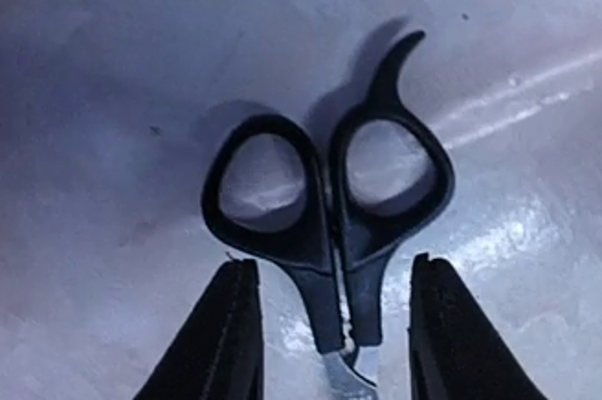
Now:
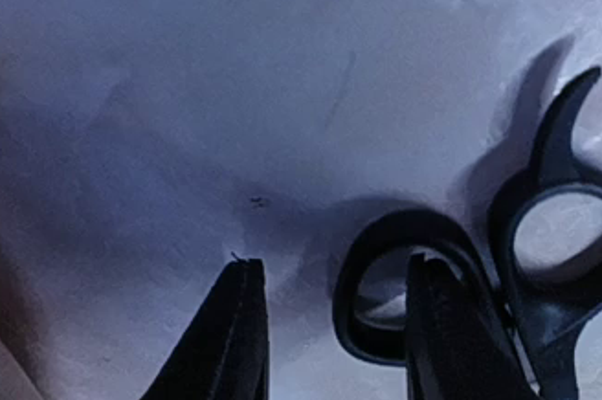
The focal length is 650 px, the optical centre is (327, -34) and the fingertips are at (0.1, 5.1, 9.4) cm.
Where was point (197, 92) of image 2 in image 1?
[137, 37]
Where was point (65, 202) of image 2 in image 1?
[16, 107]
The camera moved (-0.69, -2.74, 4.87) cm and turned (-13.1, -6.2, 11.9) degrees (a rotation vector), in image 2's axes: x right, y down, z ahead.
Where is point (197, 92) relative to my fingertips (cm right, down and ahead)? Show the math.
Same point in image 1: (137, 37)
Lens distortion: small
With the camera's turn undone = (137, 37) rotated by (13.1, 6.2, -11.9) degrees = (215, -82)
Parallax in y = -82 - 92 = -174 px
Pixels from centre = -82 - (-34) = -48 px
Depth = (focal length × move down - pixels from centre × move ahead) / parallax = (650 × (-2.74) - (-48) × 4.87) / (-174) = (-1781 - (-233.76)) / (-174) = -1547.24 / (-174) = 8.9 cm
Right of the camera = (x - centre x) × depth / focal length = (197 - 327) × 8.9 / 650 = -1.8 cm
Down from the camera = (y - centre y) × depth / focal length = (92 - (-34)) × 8.9 / 650 = 1.7 cm
From the fingertips = (right, down, depth) - fingertips = (-1.8, 1.7, 8.9) - (0.1, 5.1, 9.4) = (-1.9, -3.4, -0.5) cm
Between the fingers? no
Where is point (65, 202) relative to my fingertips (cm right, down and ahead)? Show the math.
Same point in image 1: (16, 107)
Lens distortion: significant, but it mostly cancels in the depth
With the camera's turn undone = (16, 107) rotated by (13.1, 6.2, -11.9) degrees = (124, 4)
Parallax in y = 4 - 202 = -198 px
Pixels from centre = 4 - (-34) = 38 px
Depth = (focal length × move down - pixels from centre × move ahead) / parallax = (650 × (-2.74) - 38 × 4.87) / (-198) = (-1781 - 185.06) / (-198) = -1966.06 / (-198) = 9.9 cm
Right of the camera ≈ -4.4 cm
Down from the camera ≈ 4.0 cm
From the fingertips = (right, down, depth) - fingertips = (-4.4, 4.0, 9.9) - (0.1, 5.1, 9.4) = (-4.5, -1.1, 0.5) cm
Between the fingers? maybe
